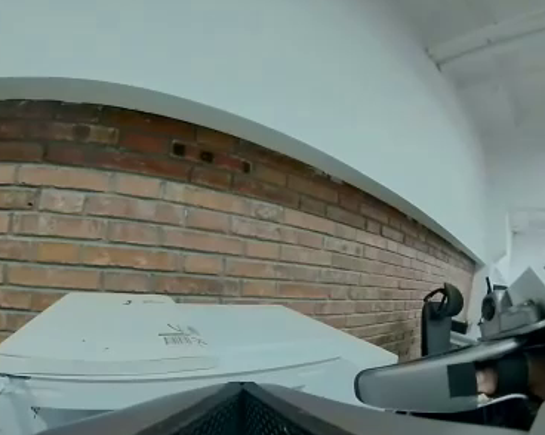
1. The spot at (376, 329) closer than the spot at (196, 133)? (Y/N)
N
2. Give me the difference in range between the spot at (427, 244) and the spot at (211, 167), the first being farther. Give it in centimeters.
Looks like 75.6 cm.
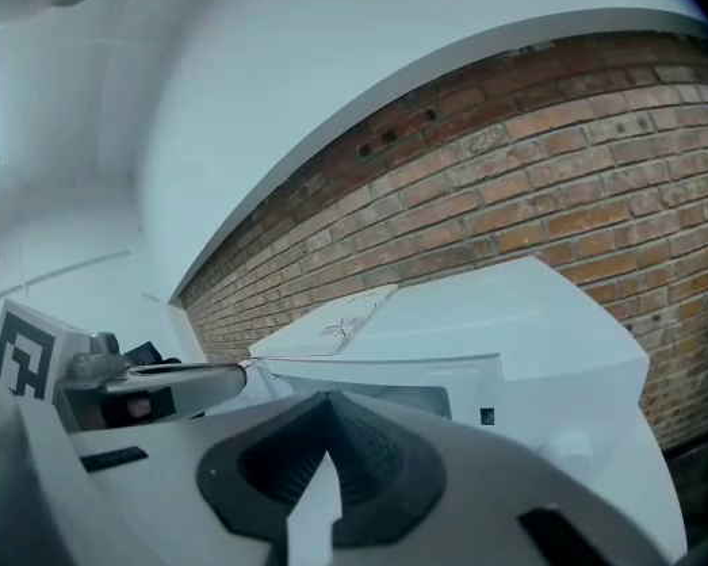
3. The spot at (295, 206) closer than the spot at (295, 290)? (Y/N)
Y
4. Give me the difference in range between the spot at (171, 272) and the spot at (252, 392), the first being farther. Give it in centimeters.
Looks like 101.0 cm.
